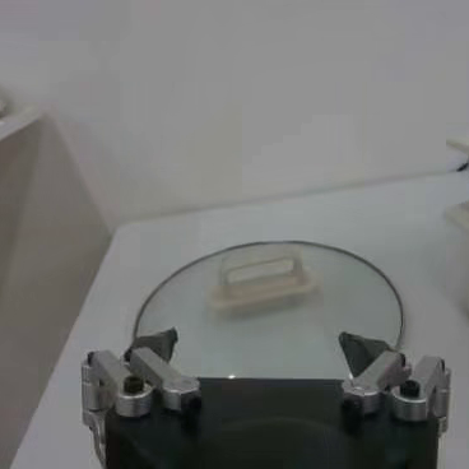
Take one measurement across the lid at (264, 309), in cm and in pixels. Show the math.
Real size ~ 28.4 cm
Endpoints: (142, 309), (402, 309)
Size in the image = 402 - 142 = 260 px
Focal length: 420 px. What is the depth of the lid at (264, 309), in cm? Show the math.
Distance = focal length * real size / size in the image = 420 * 28.4 / 260 = 45.9 cm
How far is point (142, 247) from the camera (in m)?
0.619
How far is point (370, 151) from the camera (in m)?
0.687
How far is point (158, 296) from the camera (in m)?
0.499
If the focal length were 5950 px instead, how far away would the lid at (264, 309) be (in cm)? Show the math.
Distance = focal length * real size / size in the image = 5950 * 28.4 / 260 = 649.9 cm
